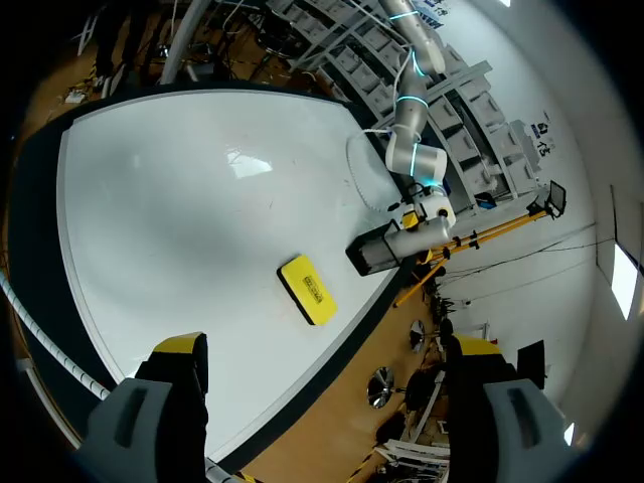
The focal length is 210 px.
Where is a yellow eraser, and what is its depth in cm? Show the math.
Pixel: (298, 276)
Opposite edges: (290, 262), (327, 321)
Span in pixels = √((327 - 290)² + (321 - 262)²) = 70 px
True span ≈ 10.9 cm
Depth = focal length × true span / span in pixels = 210 × 10.9 / 70 = 32.7 cm
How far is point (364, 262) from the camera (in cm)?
43.2
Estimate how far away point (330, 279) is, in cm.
38.5
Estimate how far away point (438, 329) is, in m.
2.428
